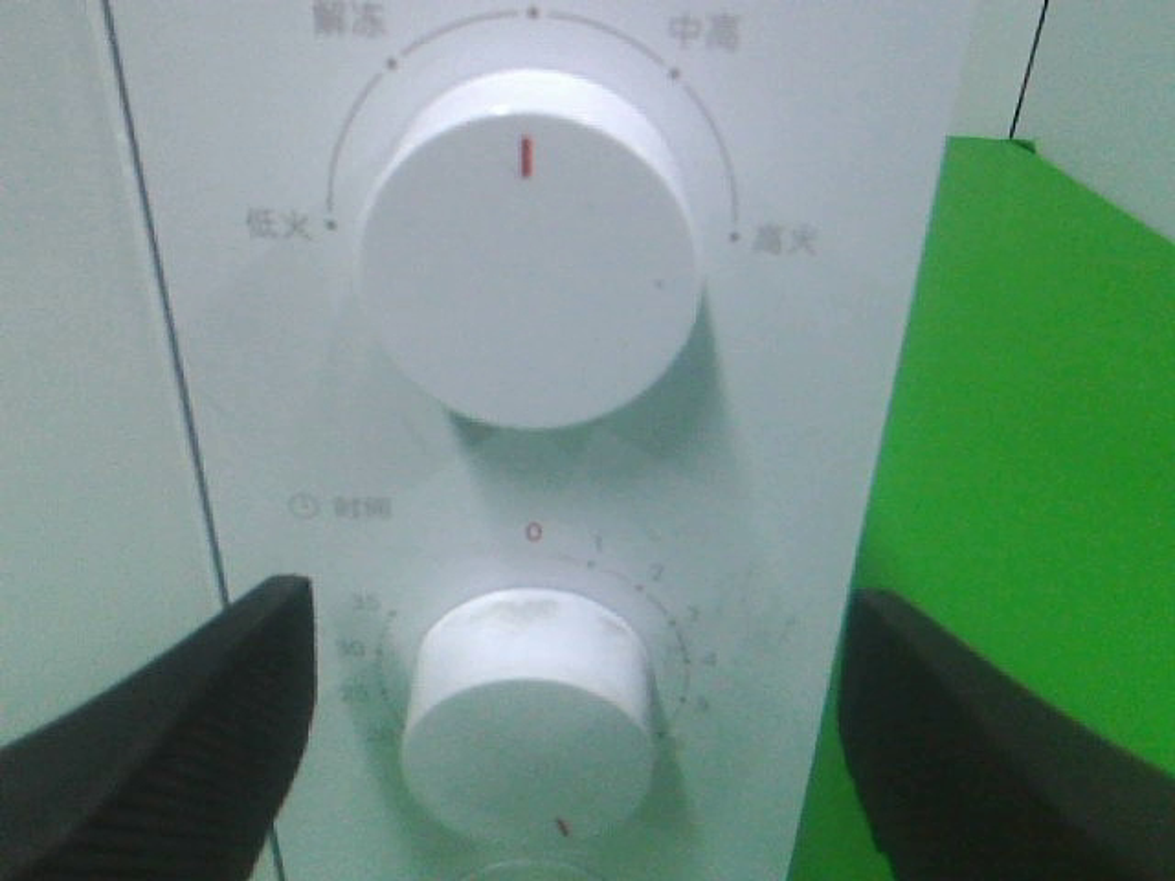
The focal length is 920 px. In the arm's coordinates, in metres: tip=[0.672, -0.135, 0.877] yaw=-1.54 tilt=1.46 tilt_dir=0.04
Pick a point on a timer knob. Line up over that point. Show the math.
Timer knob: at (531, 709)
Spot straight below the gripper: (589, 646)
Gap right in the picture ≈ -0.008 m
Gap up in the picture ≈ -0.001 m
Picture right, in the arm's axes = (cos(yaw), sin(yaw)) = (cos(-1.54), sin(-1.54)) = (0.031, -1.000)
Picture up, in the arm's axes = (-sin(yaw), cos(yaw)) = (1.000, 0.031)
Move = gap right × picture right + gap up × picture up = -0.008 × (0.031, -1.000) + (-0.001) × (1.000, 0.031) = (-0.001, 0.008) m
New position = tip + move = (0.672, -0.135) + (-0.001, 0.008) = (0.671, -0.127) m
Distance to move = √((-0.001)² + 0.008²) = 0.008 m
Lined up already (within 0.02 m)? 0.008 < 0.02, so yes
